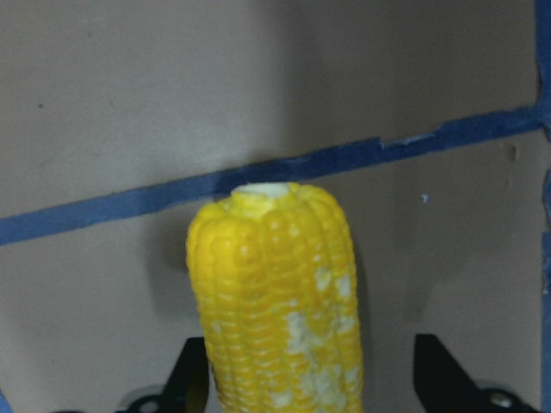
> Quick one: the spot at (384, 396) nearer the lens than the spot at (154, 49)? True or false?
False.
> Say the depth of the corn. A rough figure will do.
Around 12 cm.
